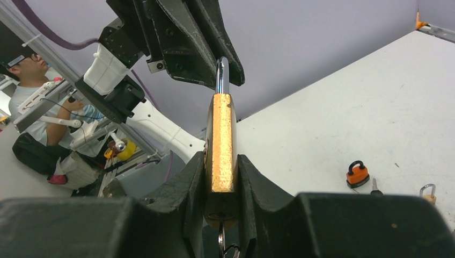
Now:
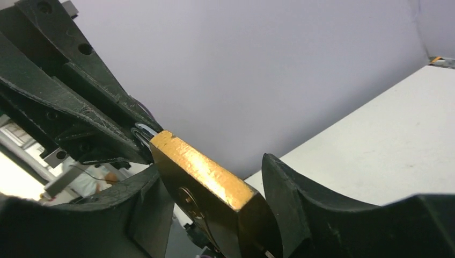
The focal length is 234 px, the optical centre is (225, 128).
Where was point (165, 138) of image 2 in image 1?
moved
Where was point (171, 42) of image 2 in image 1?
out of view
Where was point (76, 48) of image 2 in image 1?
moved
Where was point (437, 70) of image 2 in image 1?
[424, 36]
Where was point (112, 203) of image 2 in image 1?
on the gripper
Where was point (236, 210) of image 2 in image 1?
moved
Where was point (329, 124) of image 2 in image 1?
[319, 77]
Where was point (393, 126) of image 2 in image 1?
[380, 85]
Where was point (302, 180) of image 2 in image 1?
on the gripper
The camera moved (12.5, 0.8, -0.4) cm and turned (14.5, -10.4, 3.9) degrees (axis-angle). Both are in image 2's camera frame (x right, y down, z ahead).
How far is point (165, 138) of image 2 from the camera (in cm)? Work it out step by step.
In image 1: it moved, so can't triangulate
Depth ~ 10.4 cm
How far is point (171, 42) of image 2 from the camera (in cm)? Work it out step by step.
In image 1: out of view, so can't triangulate
Depth ~ 67.4 cm
